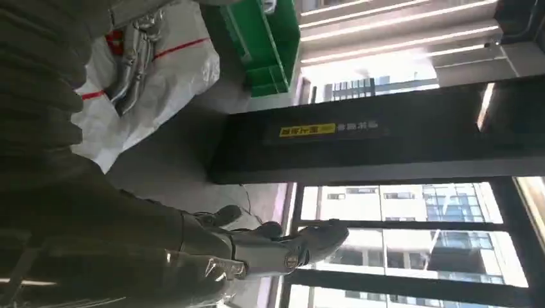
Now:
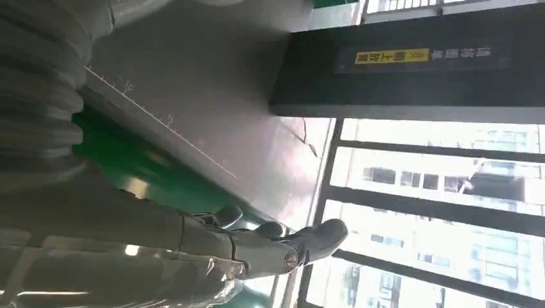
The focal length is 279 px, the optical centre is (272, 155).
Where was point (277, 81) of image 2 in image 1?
[216, 155]
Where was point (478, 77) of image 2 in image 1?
[372, 141]
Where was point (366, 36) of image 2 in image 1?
[286, 115]
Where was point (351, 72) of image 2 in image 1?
[277, 142]
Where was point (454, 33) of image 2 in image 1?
[353, 110]
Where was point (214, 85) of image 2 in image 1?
[148, 152]
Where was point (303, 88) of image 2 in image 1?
[237, 158]
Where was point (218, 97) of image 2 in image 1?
[151, 164]
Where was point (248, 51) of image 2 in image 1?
[184, 127]
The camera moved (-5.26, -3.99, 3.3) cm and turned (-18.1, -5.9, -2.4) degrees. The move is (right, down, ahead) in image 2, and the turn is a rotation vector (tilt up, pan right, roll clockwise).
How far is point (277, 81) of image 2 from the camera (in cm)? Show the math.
Match in image 1: (216, 155)
Lens distortion: small
Without the rotation = (216, 155) rotated by (18.1, 5.9, 2.4) degrees = (245, 63)
Disparity in x = 245 − 277 = -32 px
Pixels from centre = 245 − 272 = -27 px
Depth = (focal length × move right − pixels from centre × move ahead) ÷ disparity = (279 × (-5.26) − (-27) × 3.3) ÷ (-32) = (-1467.54 − (-89.1)) ÷ (-32) = -1378.44 ÷ (-32) = 43.1 cm
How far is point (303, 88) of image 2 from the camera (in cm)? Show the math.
Match in image 1: (237, 158)
Lens distortion: small
Without the rotation = (237, 158) rotated by (18.1, 5.9, 2.4) degrees = (267, 66)
Disparity in x = 267 − 303 = -36 px
Pixels from centre = 267 − 272 = -5 px
Depth = (focal length × move right − pixels from centre × move ahead) ÷ disparity = (279 × (-5.26) − (-5) × 3.3) ÷ (-36) = (-1467.54 − (-16.5)) ÷ (-36) = -1451.04 ÷ (-36) = 40.3 cm
